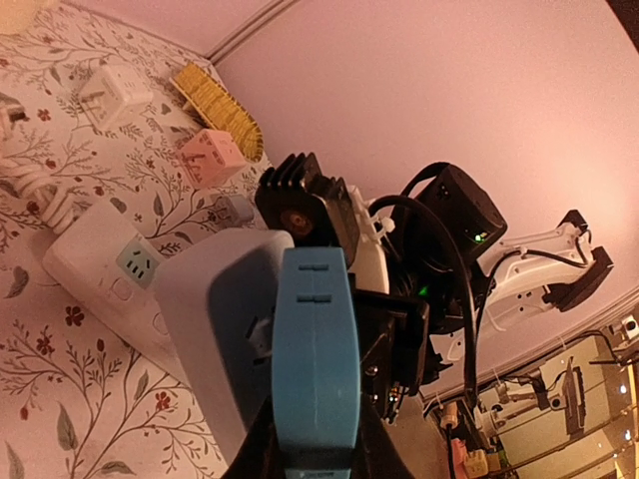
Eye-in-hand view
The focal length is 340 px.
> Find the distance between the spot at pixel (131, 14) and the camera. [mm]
452 millimetres
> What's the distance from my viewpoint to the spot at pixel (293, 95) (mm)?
744 millimetres
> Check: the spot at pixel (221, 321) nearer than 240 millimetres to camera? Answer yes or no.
yes
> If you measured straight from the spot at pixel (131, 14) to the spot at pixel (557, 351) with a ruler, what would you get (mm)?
1144 millimetres
